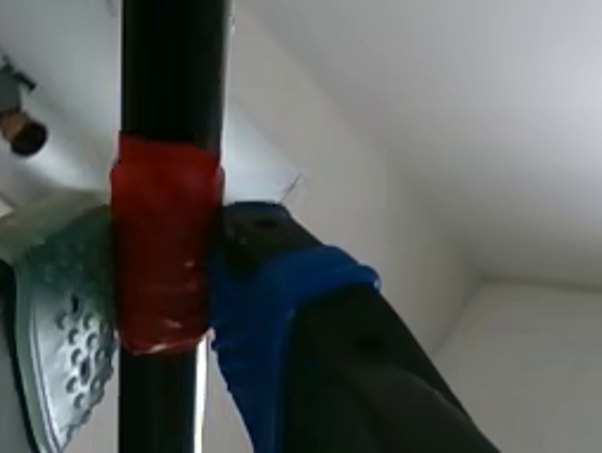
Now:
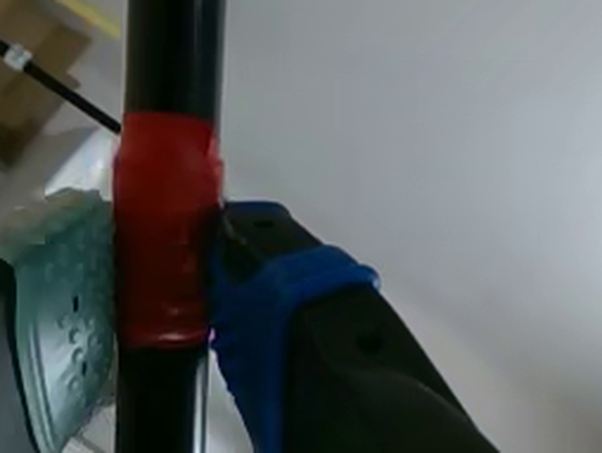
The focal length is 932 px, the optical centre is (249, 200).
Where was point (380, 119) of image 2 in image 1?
out of view
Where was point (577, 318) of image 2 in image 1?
[457, 120]
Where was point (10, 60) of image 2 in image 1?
out of view
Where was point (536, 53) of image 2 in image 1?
out of view
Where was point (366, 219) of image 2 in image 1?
out of view
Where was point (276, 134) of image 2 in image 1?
out of view
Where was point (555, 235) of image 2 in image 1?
[458, 36]
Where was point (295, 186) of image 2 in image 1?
out of view
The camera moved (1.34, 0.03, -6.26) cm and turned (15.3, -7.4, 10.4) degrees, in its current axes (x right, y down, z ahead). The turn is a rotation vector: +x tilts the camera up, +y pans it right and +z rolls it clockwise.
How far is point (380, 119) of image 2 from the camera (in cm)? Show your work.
Match in image 1: out of view, so can't triangulate
Estimated depth ≈ 203.3 cm
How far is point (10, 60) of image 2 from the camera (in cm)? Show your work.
Match in image 1: out of view, so can't triangulate
Estimated depth ≈ 171.7 cm
